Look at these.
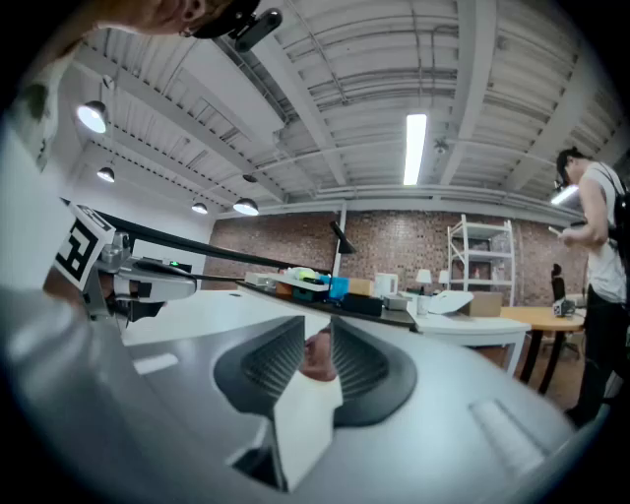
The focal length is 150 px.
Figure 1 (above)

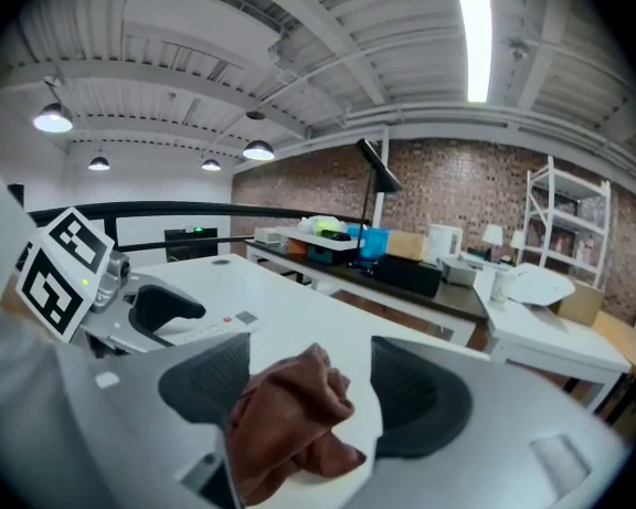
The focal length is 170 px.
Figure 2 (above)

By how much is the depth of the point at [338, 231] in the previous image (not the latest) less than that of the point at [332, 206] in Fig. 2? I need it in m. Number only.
2.29
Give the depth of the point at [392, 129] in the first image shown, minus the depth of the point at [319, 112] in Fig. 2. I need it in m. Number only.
-0.96
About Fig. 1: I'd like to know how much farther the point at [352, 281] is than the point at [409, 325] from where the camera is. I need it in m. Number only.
0.23
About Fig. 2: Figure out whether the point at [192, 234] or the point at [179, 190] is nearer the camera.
point at [179, 190]
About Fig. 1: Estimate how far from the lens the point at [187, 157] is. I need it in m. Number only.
2.72
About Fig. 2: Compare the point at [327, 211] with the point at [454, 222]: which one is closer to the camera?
point at [454, 222]
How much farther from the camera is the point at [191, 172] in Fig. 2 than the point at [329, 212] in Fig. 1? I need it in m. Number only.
0.84
